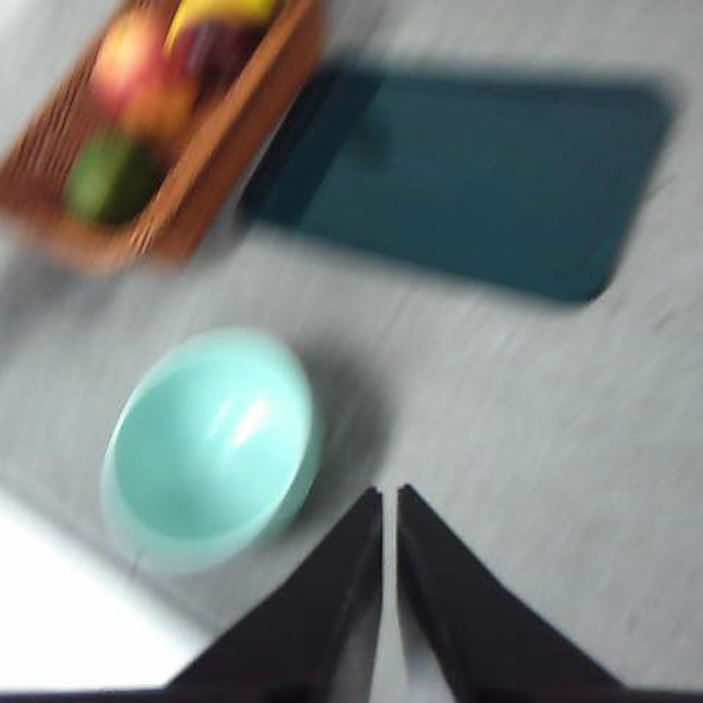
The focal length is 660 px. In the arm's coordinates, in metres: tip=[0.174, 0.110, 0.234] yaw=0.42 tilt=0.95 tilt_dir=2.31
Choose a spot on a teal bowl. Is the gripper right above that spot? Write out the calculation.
Teal bowl: at (217, 440)
Where the gripper would land: (573, 637)
Offset right in the image ≈ -0.193 m
Offset up in the image ≈ 0.112 m
Image right, in the arm's axes = (cos(yaw), sin(yaw)) = (cos(0.42), sin(0.42)) = (0.913, 0.408)
Image up, in the arm's axes = (-sin(yaw), cos(yaw)) = (-0.408, 0.913)
Move = offset right * image right + offset up * image up = -0.193 * (0.913, 0.408) + 0.112 * (-0.408, 0.913) = (-0.222, 0.024) m
Target = tip + move = (0.174, 0.110) + (-0.222, 0.024) = (-0.048, 0.134) m
Distance to move = sqrt((-0.222)^2 + 0.024^2) = 0.223 m
Lined up (within 0.02 m)? 0.223 >= 0.02, so no
